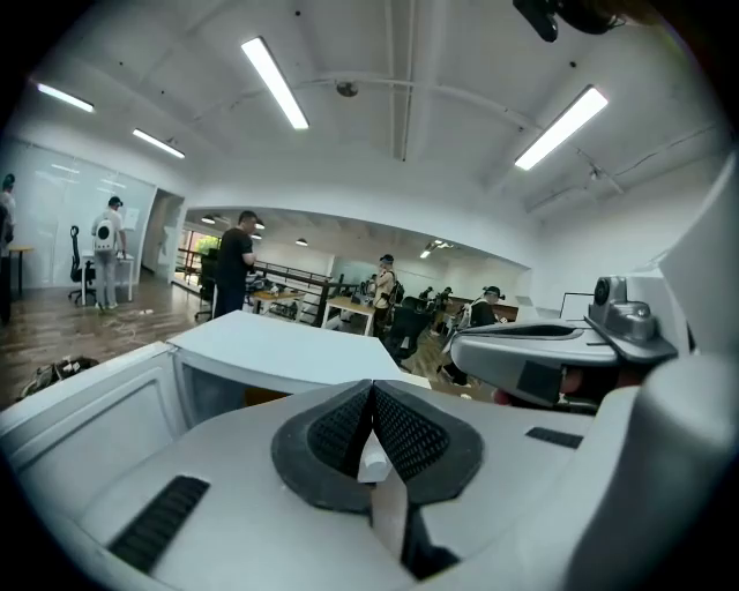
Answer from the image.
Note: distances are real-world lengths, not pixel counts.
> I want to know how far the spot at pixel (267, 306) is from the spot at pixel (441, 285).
445.7 cm
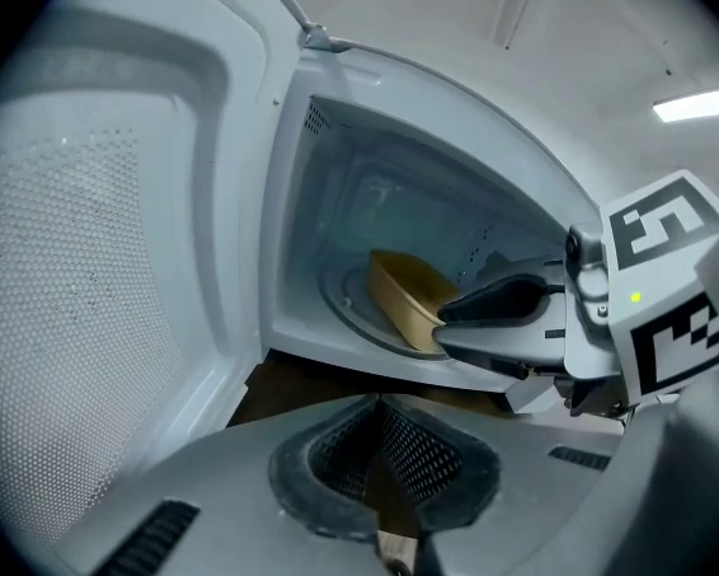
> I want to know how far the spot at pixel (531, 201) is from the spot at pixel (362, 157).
29.1 cm
